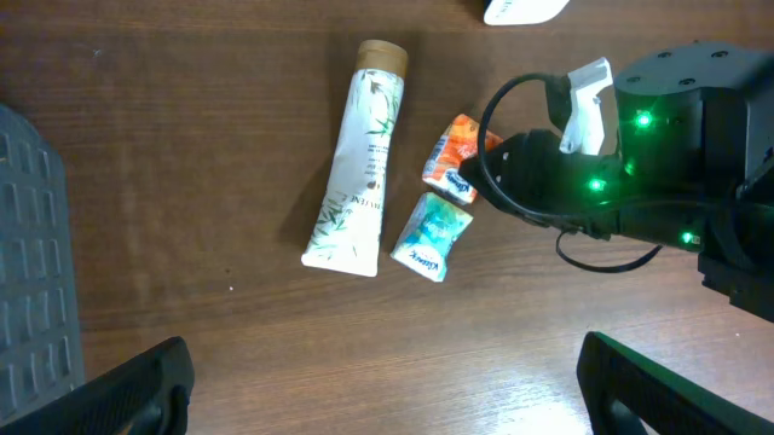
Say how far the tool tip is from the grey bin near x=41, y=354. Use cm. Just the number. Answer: 29.4
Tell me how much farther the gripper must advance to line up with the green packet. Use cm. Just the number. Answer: 25.7
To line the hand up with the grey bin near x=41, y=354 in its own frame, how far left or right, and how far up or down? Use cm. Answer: 23.4 to the left, 12.6 down
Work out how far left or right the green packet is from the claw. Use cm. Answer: 4.8 to the right
